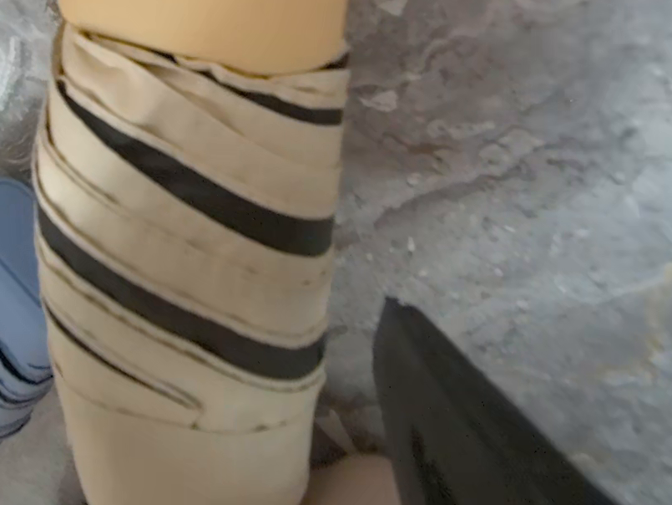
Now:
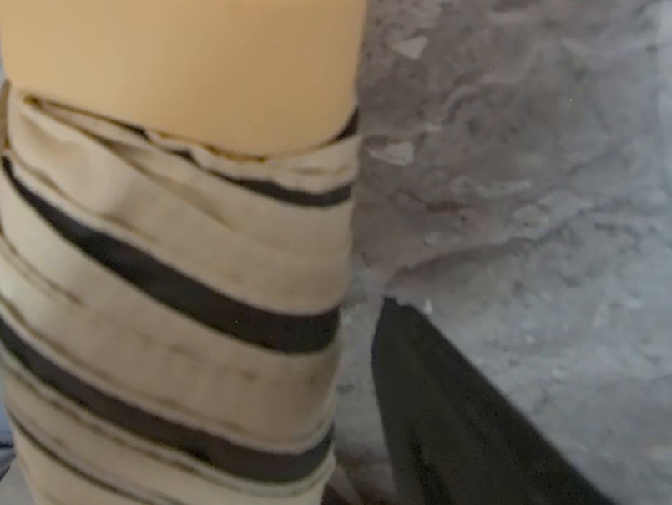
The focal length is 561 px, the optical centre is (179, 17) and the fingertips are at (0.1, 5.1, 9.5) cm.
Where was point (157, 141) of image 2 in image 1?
[183, 64]
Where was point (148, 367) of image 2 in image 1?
[168, 259]
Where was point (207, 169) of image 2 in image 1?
[223, 84]
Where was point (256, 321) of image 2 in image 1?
[258, 218]
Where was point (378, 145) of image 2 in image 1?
[368, 93]
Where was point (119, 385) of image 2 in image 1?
[144, 275]
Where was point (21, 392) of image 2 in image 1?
[60, 288]
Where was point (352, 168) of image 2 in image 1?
[341, 96]
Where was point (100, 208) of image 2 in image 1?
[136, 119]
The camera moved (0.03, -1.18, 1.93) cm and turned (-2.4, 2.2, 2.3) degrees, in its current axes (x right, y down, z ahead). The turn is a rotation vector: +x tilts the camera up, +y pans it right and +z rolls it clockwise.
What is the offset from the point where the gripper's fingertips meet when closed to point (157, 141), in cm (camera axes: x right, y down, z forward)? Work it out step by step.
In image 1: (183, 64)
Lens distortion: small
Corrected for the turn = (183, 64) rotated by (2.4, -2.2, -2.3) degrees = (163, 41)
Parallax in y = 41 - 141 = -100 px
Pixels from centre = 41 - 17 = 24 px
Depth = (focal length × move down - pixels from centre × move ahead) / parallax = (561 × (-1.18) - 24 × 1.93) / (-100) = (-661.98 - 46.32) / (-100) = -708.3 / (-100) = 7.1 cm
Right of the camera = (x - centre x) × depth / focal length = (157 - 179) × 7.1 / 561 = -0.3 cm
Down from the camera = (y - centre y) × depth / focal length = (141 - 17) × 7.1 / 561 = 1.6 cm
From the fingertips = (right, down, depth) - fingertips = (-0.3, 1.6, 7.1) - (0.1, 5.1, 9.5) = (-0.4, -3.5, -2.4) cm
Would the fingertips close on that exact spot? no
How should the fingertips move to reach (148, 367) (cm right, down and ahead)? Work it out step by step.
In image 1: (168, 259)
Lens distortion: small
Corrected for the turn = (168, 259) rotated by (2.4, -2.2, -2.3) degrees = (156, 233)
Parallax in y = 233 - 367 = -134 px
Pixels from centre = 233 - 17 = 216 px
Depth = (focal length × move down - pixels from centre × move ahead) / parallax = (561 × (-1.18) - 216 × 1.93) / (-134) = (-661.98 - 416.88) / (-134) = -1078.86 / (-134) = 8.1 cm
Right of the camera ≈ -0.4 cm
Down from the camera ≈ 4.7 cm
From the fingertips = (right, down, depth) - fingertips = (-0.4, 4.7, 8.1) - (0.1, 5.1, 9.5) = (-0.5, -0.4, -1.4) cm
Would the fingertips close on that exact spot? yes
